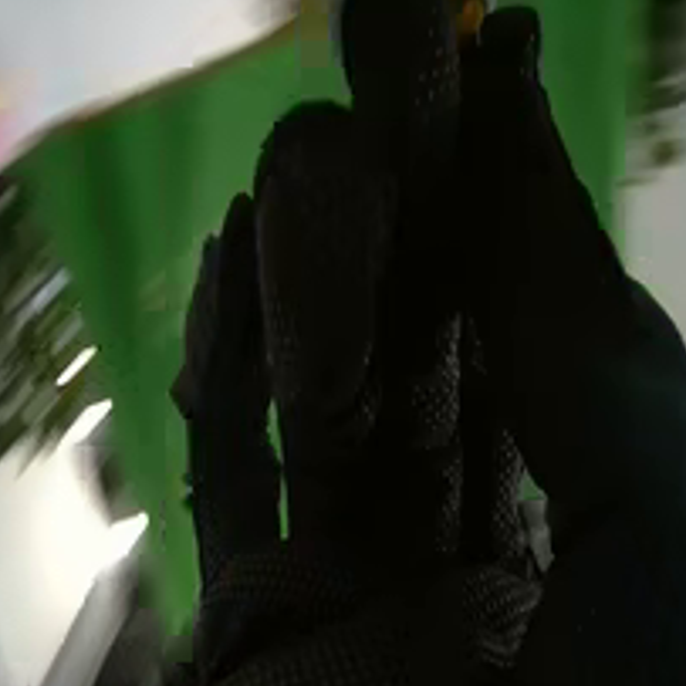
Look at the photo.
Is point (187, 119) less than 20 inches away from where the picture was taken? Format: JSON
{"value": false}

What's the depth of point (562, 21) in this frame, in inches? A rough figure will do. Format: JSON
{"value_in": 45}

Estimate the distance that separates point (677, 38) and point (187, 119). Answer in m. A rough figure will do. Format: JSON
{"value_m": 2.68}

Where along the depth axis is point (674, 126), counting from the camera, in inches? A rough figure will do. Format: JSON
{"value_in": 86}

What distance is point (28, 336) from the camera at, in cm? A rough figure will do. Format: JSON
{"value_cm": 254}

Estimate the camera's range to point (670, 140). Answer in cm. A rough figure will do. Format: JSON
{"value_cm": 221}

